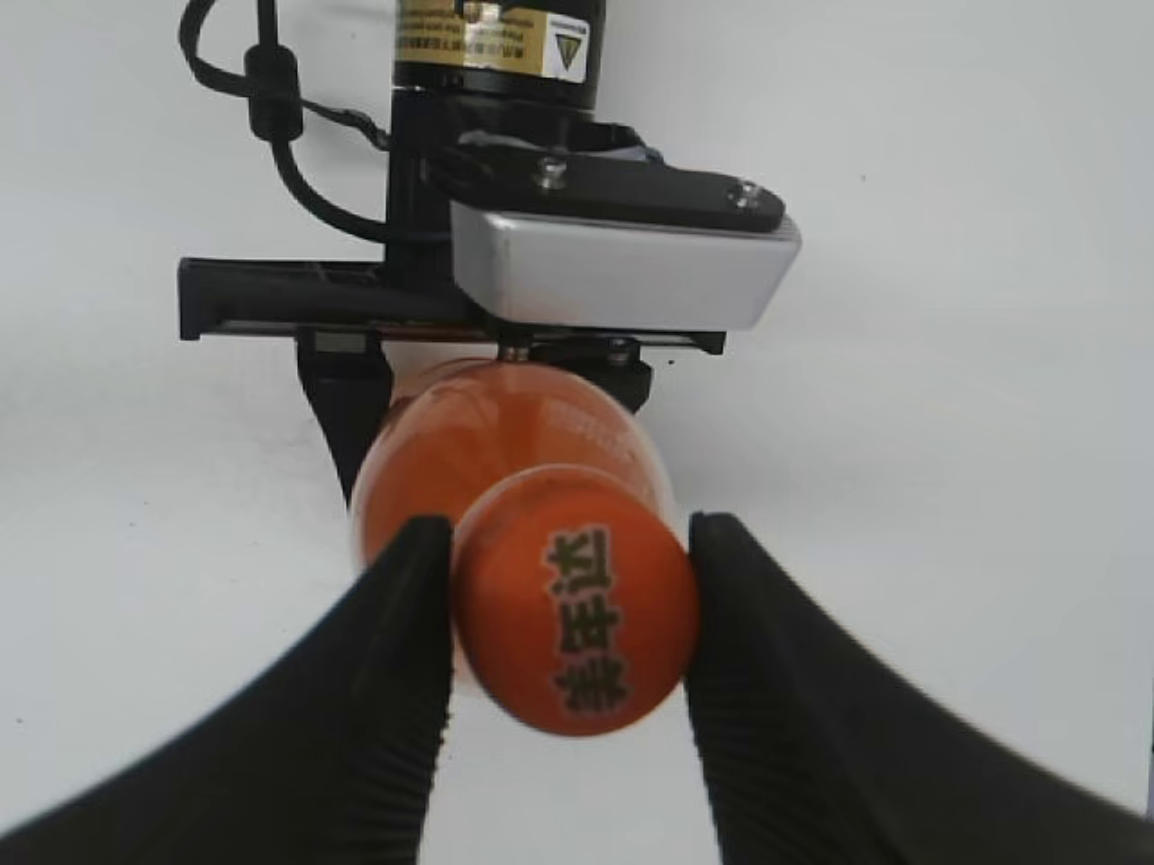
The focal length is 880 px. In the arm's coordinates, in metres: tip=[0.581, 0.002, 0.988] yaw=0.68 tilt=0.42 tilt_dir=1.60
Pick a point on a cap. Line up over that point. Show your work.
Cap: at (574, 622)
Where the gripper would land: (574, 590)
Gap right in the picture ≈ -0.006 m
Gap up in the picture ≈ 0.002 m
Picture right, in the arm's axes = (cos(yaw), sin(yaw)) = (cos(0.68), sin(0.68)) = (0.778, 0.629)
Picture up, in the arm's axes = (-sin(yaw), cos(yaw)) = (-0.629, 0.778)
Move = gap right · picture right + gap up · picture up = -0.006 · (0.778, 0.629) + 0.002 · (-0.629, 0.778) = (-0.006, -0.002) m
New position = tip + move = (0.581, 0.002) + (-0.006, -0.002) = (0.575, 0.000) m
Distance to move = √((-0.006)² + (-0.002)²) = 0.006 m
Lined up before moving (within 0.02 m)? 0.006 < 0.02, so yes
